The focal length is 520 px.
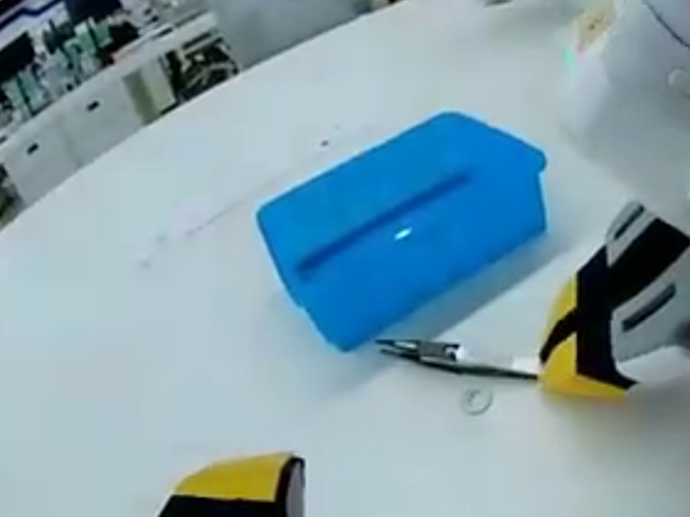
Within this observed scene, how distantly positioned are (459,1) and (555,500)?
93.0 cm

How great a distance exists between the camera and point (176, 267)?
47.0 cm

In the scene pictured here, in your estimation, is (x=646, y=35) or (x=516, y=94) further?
(x=516, y=94)

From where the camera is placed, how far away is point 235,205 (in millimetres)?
519

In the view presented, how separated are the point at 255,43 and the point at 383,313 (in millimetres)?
1554

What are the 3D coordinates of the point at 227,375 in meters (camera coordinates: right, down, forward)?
(-0.079, 0.075, 0.329)

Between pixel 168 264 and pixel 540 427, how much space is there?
1.233ft

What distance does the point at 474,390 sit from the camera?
0.806 ft

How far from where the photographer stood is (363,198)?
1.245 feet

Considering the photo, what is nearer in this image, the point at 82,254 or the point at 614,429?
the point at 614,429

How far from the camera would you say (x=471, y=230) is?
28.9 cm

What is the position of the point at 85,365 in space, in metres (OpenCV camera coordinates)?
(-0.235, 0.094, 0.412)

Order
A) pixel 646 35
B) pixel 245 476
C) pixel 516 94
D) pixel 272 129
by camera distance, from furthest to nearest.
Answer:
pixel 272 129, pixel 516 94, pixel 245 476, pixel 646 35

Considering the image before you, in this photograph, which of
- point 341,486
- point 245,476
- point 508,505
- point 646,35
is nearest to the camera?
point 646,35

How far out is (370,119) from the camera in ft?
1.824

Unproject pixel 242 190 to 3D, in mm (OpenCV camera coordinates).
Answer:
(-110, -67, 538)

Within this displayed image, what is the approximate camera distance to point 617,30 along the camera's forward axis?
8.8 centimetres

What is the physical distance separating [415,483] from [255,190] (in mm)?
369

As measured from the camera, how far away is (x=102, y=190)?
77.6 centimetres

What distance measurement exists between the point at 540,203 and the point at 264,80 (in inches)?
28.22

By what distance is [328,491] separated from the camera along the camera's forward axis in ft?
0.774

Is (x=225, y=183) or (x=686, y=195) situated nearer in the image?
(x=686, y=195)

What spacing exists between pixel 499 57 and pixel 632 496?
1.773ft
